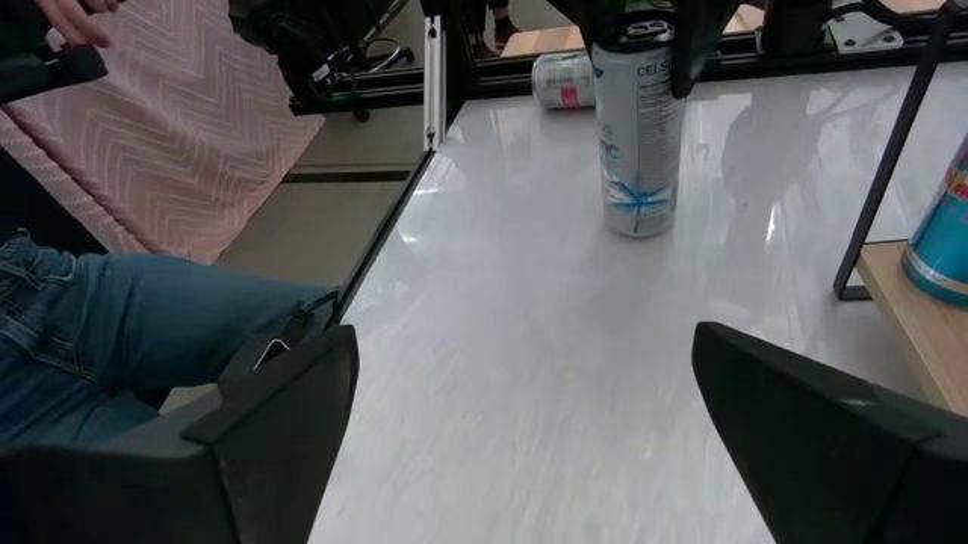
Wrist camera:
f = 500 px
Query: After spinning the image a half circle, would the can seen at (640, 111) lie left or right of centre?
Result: left
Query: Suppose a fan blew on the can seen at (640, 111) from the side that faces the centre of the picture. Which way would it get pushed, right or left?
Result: right
